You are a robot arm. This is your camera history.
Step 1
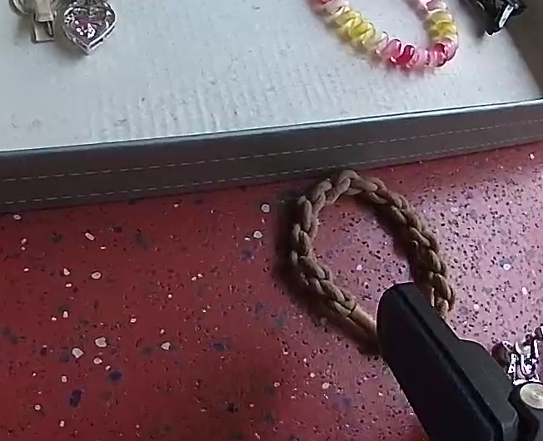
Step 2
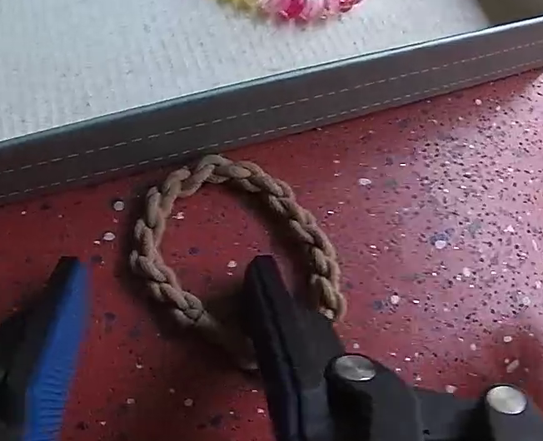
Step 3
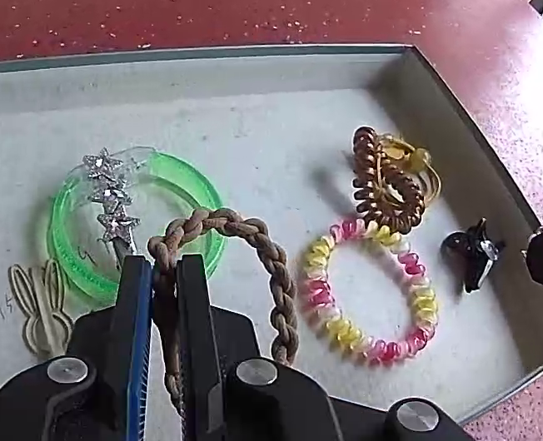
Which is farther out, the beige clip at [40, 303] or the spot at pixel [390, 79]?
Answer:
The spot at pixel [390, 79]
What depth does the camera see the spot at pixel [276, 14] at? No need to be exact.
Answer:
14 inches
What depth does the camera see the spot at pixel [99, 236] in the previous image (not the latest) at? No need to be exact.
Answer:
5 inches
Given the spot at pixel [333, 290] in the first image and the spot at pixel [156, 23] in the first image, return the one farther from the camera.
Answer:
The spot at pixel [156, 23] in the first image
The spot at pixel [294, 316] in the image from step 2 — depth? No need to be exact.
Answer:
4 inches
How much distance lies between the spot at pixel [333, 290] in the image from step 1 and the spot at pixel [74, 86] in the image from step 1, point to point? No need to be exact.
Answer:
4 inches
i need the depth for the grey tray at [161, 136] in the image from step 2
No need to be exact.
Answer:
5 inches
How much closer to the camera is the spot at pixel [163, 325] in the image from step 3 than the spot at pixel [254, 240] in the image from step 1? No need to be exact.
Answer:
1 inch
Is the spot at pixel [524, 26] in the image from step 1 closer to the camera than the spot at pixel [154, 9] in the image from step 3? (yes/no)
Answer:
Yes
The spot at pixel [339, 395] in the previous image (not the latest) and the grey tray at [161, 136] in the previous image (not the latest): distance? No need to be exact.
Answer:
3 inches
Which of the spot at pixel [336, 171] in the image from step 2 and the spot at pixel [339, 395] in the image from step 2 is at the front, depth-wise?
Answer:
The spot at pixel [339, 395] in the image from step 2
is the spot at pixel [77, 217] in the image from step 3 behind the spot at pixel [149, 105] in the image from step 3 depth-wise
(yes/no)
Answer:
No
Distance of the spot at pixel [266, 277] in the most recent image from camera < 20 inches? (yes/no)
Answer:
Yes
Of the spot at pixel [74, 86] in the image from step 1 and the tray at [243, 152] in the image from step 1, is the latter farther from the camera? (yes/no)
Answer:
No
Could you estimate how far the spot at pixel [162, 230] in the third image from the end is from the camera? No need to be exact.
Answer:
6 inches
